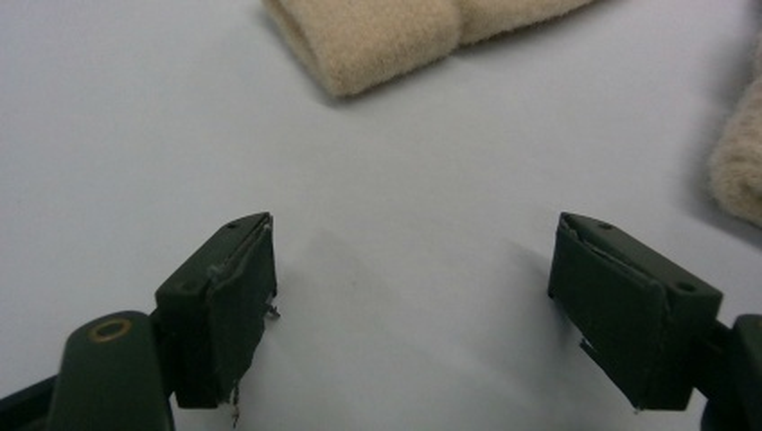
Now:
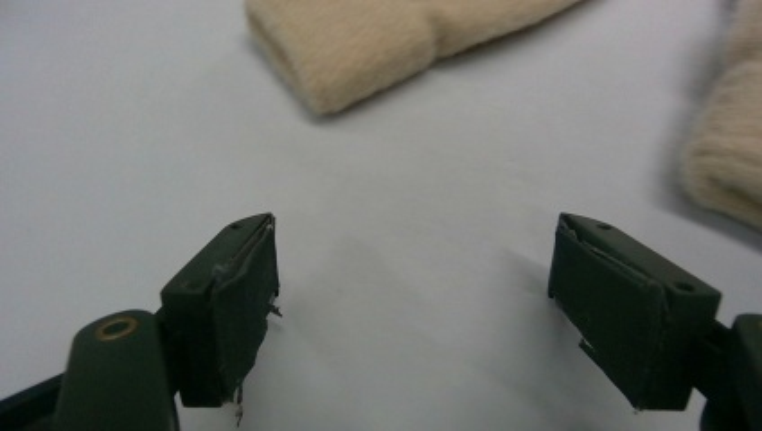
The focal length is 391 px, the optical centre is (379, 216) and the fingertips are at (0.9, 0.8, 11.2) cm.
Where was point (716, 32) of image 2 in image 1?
[745, 35]
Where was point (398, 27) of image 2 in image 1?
[423, 8]
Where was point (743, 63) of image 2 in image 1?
out of view
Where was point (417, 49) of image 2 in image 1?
[442, 33]
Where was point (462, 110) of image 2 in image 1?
[484, 101]
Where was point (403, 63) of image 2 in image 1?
[426, 47]
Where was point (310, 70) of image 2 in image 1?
[328, 49]
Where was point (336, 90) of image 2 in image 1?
[356, 71]
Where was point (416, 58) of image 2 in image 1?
[439, 42]
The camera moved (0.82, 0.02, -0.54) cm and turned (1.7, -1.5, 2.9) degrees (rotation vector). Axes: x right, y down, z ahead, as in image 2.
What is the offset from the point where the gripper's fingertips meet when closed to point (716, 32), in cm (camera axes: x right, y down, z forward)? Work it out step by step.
Same point in image 1: (745, 35)
Lens distortion: small
With the camera's turn undone = (745, 35) rotated by (-1.7, 1.5, -2.9) degrees = (750, 26)
Disparity in x = 750 - 716 = 34 px
Pixels from centre = 750 - 379 = 371 px
Depth = (focal length * move right - pixels from centre * move ahead) / disparity = (391 * 0.82 - 371 * (-0.54)) / 34 = (320.62 - (-200.34)) / 34 = 520.96 / 34 = 15.3 cm
Right of the camera ≈ 13.3 cm
Down from the camera ≈ -7.3 cm
Offset = (right, down, depth) - fingertips = (13.3, -7.3, 15.3) - (0.9, 0.8, 11.2) = (12.4, -8.1, 4.1) cm
If I closed now, would that point be between the fingertips? no
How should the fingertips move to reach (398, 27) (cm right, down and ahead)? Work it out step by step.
Same point in image 1: (423, 8)
Lens distortion: small
With the camera's turn undone = (423, 8) rotated by (-1.7, 1.5, -2.9) degrees = (422, 20)
Disparity in x = 422 - 398 = 24 px
Pixels from centre = 422 - 379 = 43 px
Depth = (focal length * move right - pixels from centre * move ahead) / disparity = (391 * 0.82 - 43 * (-0.54)) / 24 = (320.62 - (-23.22)) / 24 = 343.84 / 24 = 14.3 cm
Right of the camera = (x - centre x) * depth / focal length = (398 - 379) * 14.3 / 391 = 0.7 cm
Down from the camera = (y - centre y) * depth / focal length = (27 - 216) * 14.3 / 391 = -6.9 cm
Offset = (right, down, depth) - fingertips = (0.7, -6.9, 14.3) - (0.9, 0.8, 11.2) = (-0.2, -7.7, 3.1) cm
If I closed now, would that point be between the fingertips? no
